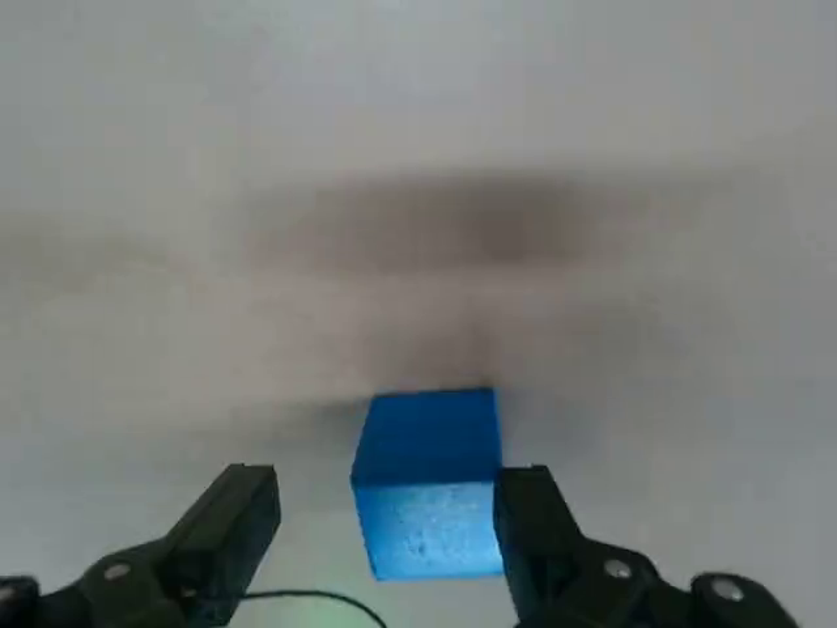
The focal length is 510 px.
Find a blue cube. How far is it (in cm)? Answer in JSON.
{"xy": [429, 478], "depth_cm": 15.9}
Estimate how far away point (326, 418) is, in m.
0.21
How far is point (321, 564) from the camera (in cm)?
24.9
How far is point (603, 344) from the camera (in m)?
0.19
